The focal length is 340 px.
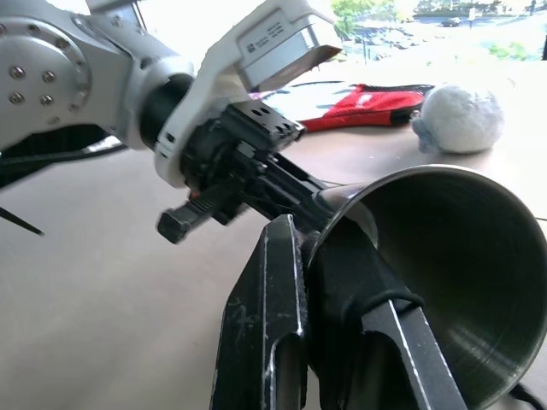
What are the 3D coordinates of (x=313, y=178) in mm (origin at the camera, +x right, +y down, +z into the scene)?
(22, -14, 181)

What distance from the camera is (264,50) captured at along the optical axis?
0.145 metres

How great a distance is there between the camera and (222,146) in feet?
0.566

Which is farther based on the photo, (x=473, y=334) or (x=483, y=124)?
(x=483, y=124)

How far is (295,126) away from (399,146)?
0.717 ft

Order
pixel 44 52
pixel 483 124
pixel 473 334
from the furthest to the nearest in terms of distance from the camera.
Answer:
pixel 483 124 → pixel 44 52 → pixel 473 334

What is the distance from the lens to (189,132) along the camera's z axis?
0.568 feet

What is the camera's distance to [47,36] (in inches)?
6.04

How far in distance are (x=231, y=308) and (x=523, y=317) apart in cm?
8.0

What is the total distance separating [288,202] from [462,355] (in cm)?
9.6

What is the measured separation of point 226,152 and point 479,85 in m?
0.273

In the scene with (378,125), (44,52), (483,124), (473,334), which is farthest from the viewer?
(378,125)

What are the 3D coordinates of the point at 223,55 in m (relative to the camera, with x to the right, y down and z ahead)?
(-0.022, -0.067, 0.152)

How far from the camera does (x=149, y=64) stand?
0.182m

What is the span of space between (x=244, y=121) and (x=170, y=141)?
0.041 metres

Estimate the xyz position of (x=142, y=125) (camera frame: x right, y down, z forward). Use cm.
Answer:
(-7.4, -4.5, 19.3)

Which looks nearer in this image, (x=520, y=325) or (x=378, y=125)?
(x=520, y=325)

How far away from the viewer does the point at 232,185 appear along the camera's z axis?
17.5 cm

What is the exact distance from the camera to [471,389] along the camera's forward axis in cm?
9.2

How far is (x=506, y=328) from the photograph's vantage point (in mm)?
94

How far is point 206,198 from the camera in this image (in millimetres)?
161

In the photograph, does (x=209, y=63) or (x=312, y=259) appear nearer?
(x=312, y=259)

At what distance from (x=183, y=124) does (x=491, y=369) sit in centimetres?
15.5
